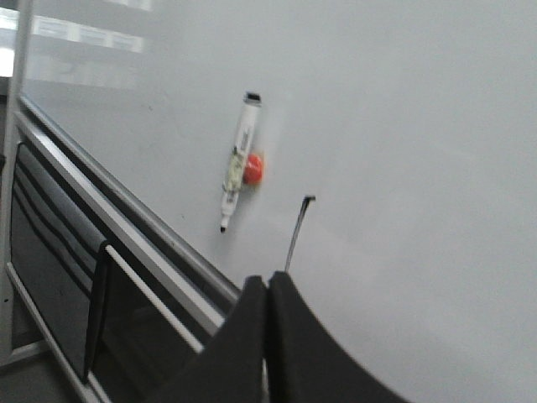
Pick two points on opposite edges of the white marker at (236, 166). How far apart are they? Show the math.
Actual span ≈ 14.1 cm
Endpoints: (221, 232), (254, 93)
Span in pixels = √((254 − 221)² + (232 − 93)²) = 143 px
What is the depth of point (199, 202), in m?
0.44
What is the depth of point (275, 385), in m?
0.08
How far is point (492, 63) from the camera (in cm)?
24.1
